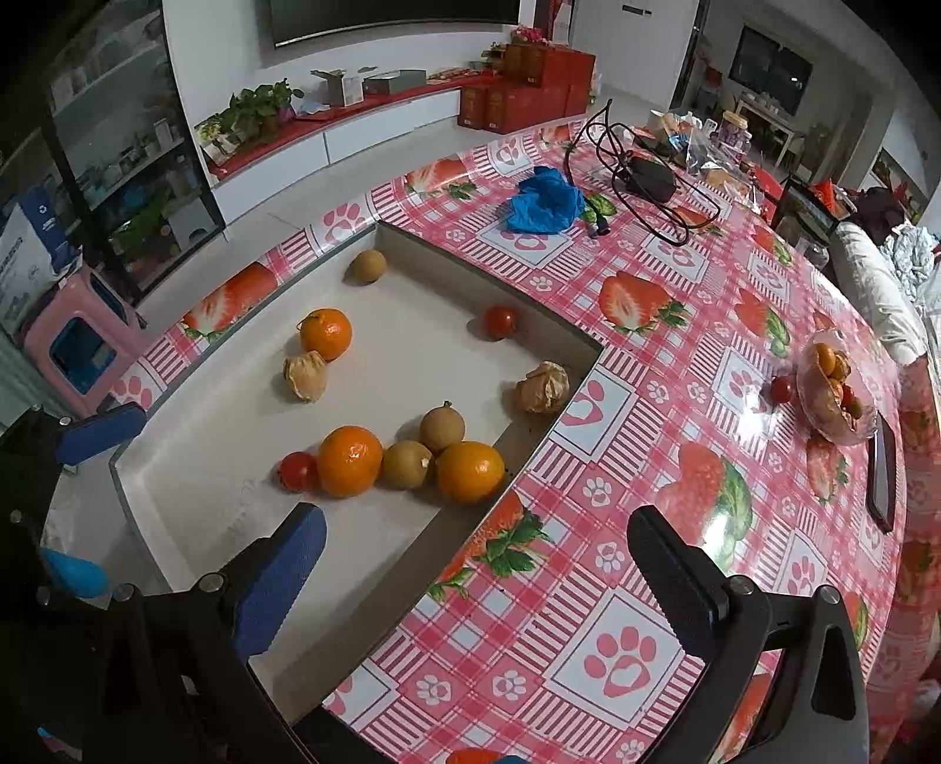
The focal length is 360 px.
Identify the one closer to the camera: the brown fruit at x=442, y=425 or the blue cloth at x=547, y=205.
I'd say the brown fruit.
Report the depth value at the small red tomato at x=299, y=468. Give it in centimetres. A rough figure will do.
The camera is 18 cm from the small red tomato at x=299, y=468.
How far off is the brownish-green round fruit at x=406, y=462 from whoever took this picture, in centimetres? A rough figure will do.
That's 18 cm.
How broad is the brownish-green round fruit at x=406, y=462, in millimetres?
Roughly 24 mm.
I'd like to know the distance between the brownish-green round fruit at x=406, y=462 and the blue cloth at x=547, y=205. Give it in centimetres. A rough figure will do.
Roughly 30 cm.
